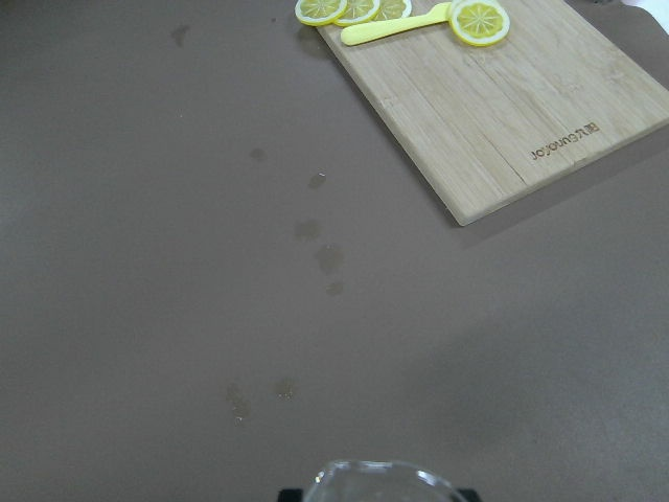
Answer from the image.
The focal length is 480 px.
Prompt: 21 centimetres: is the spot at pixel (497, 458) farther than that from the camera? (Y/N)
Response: Y.

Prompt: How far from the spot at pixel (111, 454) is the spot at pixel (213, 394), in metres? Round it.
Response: 0.08 metres.

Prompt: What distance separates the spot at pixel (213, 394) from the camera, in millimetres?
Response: 371 millimetres.

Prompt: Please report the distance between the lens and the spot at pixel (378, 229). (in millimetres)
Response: 424 millimetres.

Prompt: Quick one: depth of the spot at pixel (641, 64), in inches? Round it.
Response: 19 inches.

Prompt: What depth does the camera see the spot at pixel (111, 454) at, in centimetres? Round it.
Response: 36 centimetres.

